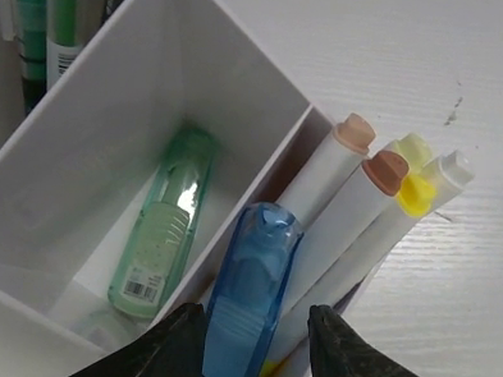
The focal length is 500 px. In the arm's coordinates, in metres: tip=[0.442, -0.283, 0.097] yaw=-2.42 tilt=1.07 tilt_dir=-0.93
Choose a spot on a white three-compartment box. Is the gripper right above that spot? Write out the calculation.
White three-compartment box: at (31, 238)
Where the gripper would land: (248, 316)
Gap right in the image ≈ -0.070 m
Gap up in the image ≈ 0.024 m
Image right, in the arm's axes = (cos(yaw), sin(yaw)) = (cos(-2.42), sin(-2.42)) = (-0.751, -0.661)
Image up, in the arm's axes = (-sin(yaw), cos(yaw)) = (0.661, -0.751)
Move = gap right · image right + gap up · image up = -0.070 · (-0.751, -0.661) + 0.024 · (0.661, -0.751) = (0.068, 0.028) m
Target = tip + move = (0.442, -0.283) + (0.068, 0.028) = (0.510, -0.255) m
Distance to move = √(0.068² + 0.028²) = 0.074 m
Lined up (within 0.02 m)? 0.074 ≥ 0.02, so no
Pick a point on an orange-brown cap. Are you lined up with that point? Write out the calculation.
Orange-brown cap: at (387, 169)
Where the gripper would land: (248, 316)
Gap right in the image ≈ 0.034 m
Gap up in the image ≈ 0.037 m
Image right, in the arm's axes = (cos(yaw), sin(yaw)) = (cos(-2.42), sin(-2.42)) = (-0.751, -0.661)
Image up, in the arm's axes = (-sin(yaw), cos(yaw)) = (0.661, -0.751)
Move = gap right · image right + gap up · image up = 0.034 · (-0.751, -0.661) + 0.037 · (0.661, -0.751) = (-0.001, -0.050) m
Target = tip + move = (0.442, -0.283) + (-0.001, -0.050) = (0.441, -0.333) m
Distance to move = √((-0.001)² + (-0.050)²) = 0.050 m
Lined up (within 0.02 m)? 0.050 ≥ 0.02, so no
